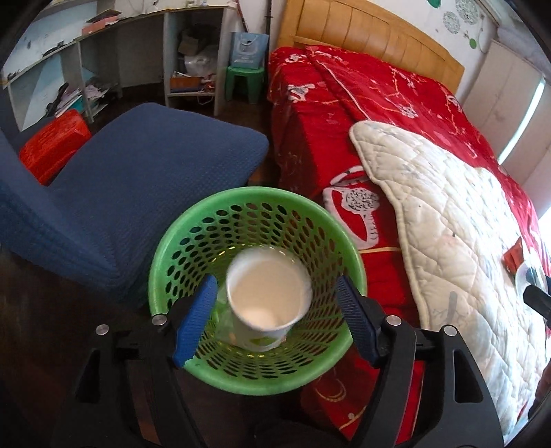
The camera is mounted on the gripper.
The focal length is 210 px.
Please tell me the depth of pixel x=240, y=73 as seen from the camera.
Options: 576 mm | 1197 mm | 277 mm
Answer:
1197 mm
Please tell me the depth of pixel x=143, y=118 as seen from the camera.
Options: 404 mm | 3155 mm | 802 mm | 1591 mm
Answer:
404 mm
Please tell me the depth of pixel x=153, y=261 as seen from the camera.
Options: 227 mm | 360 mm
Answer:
227 mm
